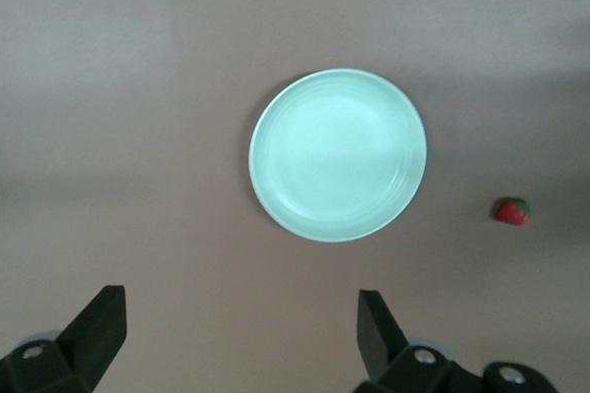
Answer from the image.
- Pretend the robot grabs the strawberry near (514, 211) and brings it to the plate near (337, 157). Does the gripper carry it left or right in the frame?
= left
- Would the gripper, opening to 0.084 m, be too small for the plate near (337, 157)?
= Yep
